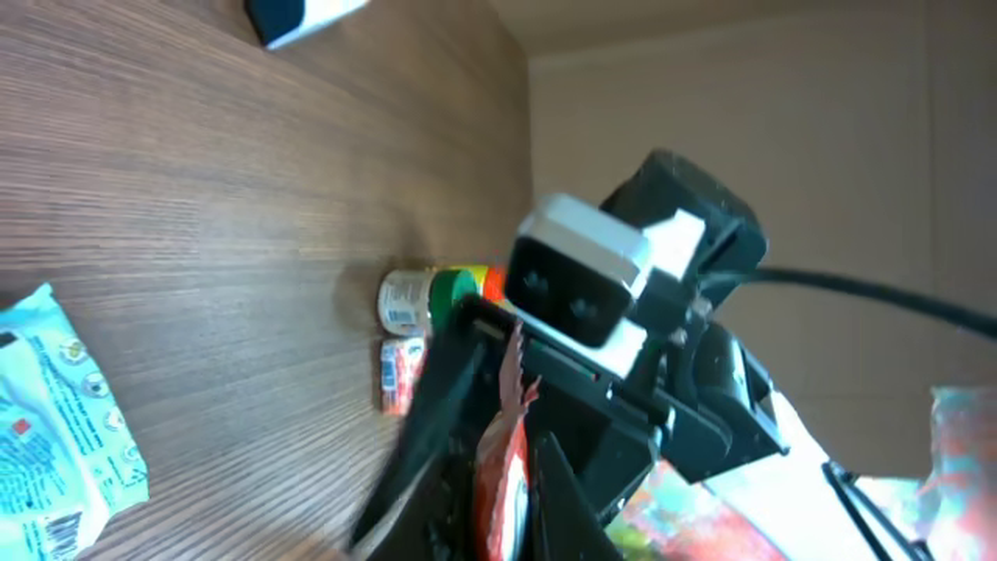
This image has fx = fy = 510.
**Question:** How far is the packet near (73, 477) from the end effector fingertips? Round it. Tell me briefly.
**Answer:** About 9 inches straight-line.

